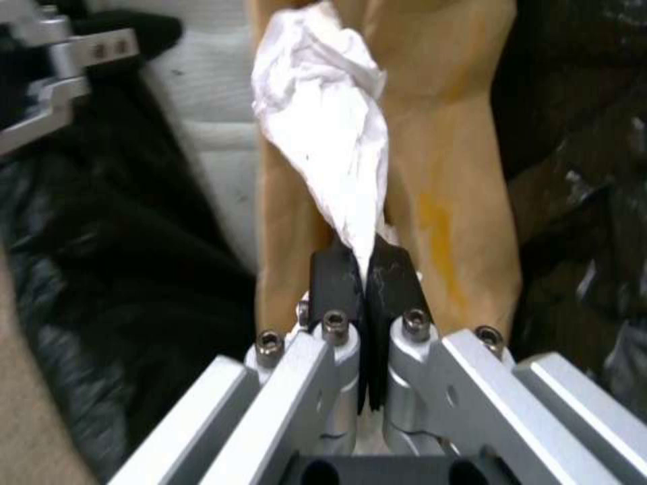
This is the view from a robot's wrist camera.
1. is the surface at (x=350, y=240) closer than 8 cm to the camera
no
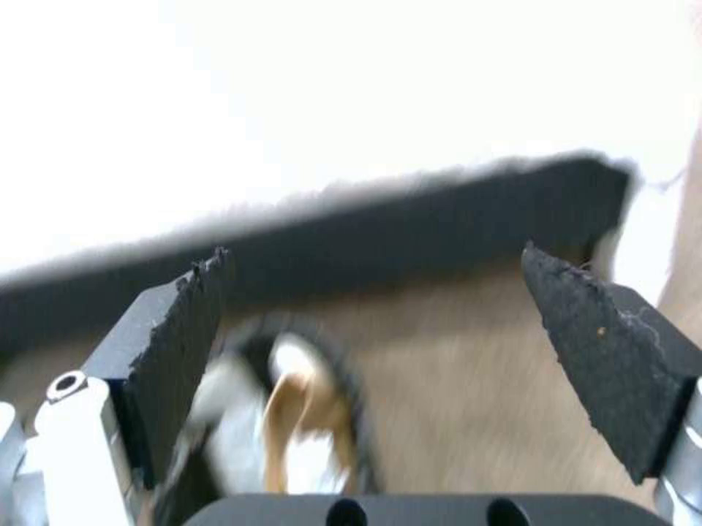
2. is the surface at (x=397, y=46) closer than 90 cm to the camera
yes
